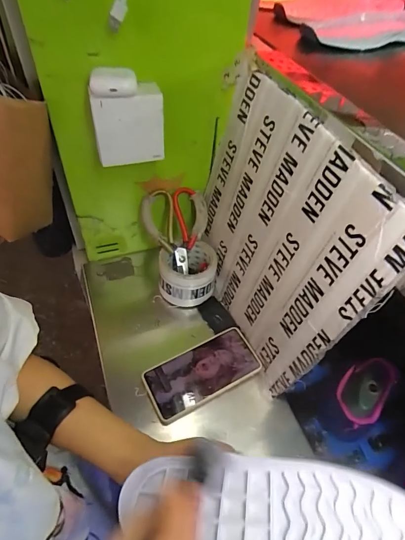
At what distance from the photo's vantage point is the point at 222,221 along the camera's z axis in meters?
0.552

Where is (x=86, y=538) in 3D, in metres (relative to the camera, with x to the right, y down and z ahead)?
(-0.138, 0.319, 0.398)

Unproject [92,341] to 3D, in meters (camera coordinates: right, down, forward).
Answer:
(-0.448, 0.290, 1.358)

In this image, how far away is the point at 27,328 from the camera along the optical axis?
1.211 ft

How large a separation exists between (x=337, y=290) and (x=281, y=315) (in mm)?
107

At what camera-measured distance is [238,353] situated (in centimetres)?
51.5

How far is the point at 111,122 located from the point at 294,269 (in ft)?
0.931

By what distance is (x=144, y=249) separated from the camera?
2.142ft

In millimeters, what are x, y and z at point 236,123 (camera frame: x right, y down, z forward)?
(49, -215, 489)

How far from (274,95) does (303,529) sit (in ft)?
1.454

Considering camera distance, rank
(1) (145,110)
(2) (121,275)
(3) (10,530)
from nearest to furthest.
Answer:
(3) (10,530) → (1) (145,110) → (2) (121,275)

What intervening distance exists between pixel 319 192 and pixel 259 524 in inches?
12.34

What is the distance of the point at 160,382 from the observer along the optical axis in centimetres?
47.9

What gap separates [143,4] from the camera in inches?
15.87

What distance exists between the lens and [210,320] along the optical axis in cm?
56.5

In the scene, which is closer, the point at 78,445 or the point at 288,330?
the point at 78,445

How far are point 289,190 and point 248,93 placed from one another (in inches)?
6.21

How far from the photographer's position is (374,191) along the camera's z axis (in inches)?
11.70

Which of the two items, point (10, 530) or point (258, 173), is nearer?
point (10, 530)

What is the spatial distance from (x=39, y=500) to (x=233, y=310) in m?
0.363

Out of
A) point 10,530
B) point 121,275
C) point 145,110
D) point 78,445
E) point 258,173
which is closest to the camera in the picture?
point 10,530

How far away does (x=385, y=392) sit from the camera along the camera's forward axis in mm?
463

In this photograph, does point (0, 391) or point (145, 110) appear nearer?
point (0, 391)
